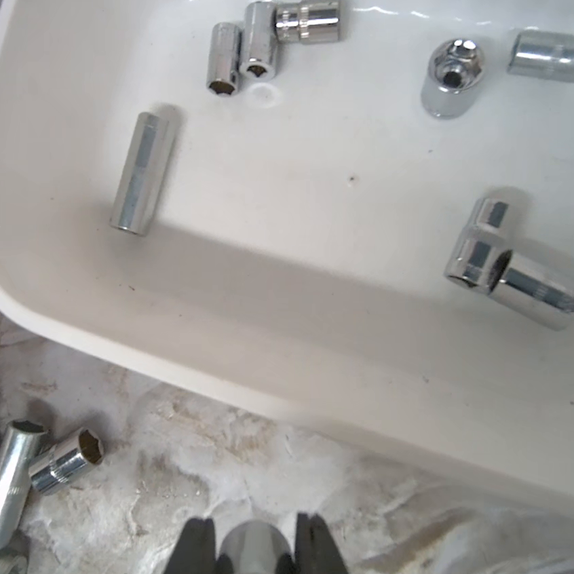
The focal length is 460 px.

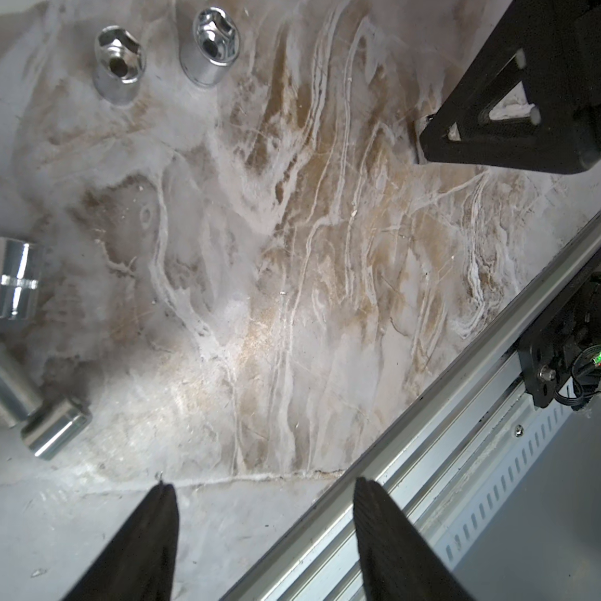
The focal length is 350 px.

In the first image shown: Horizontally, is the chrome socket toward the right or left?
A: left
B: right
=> B
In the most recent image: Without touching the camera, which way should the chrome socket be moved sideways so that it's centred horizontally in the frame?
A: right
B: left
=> A
